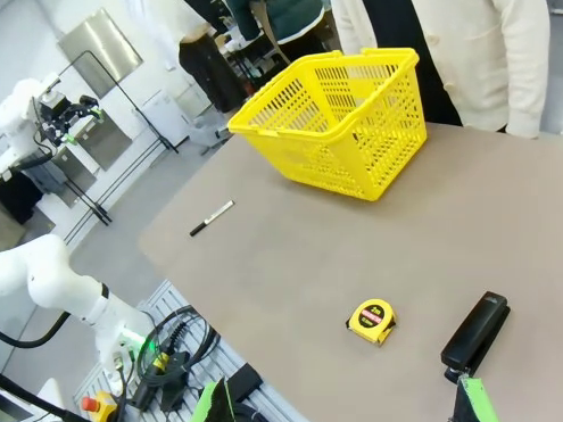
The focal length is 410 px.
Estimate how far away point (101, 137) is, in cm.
378.5
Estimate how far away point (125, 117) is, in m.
3.904
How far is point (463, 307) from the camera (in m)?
0.538
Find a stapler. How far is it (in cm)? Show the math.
Pixel: (475, 331)
Endpoints: (447, 379), (499, 295)
Span in the image = sqrt((499 - 447)^2 + (379 - 295)^2) = 99 px
Physical span ≈ 12.2 cm
Distance = focal length * physical span / span in the image = 410 * 12.2 / 99 = 50.5 cm
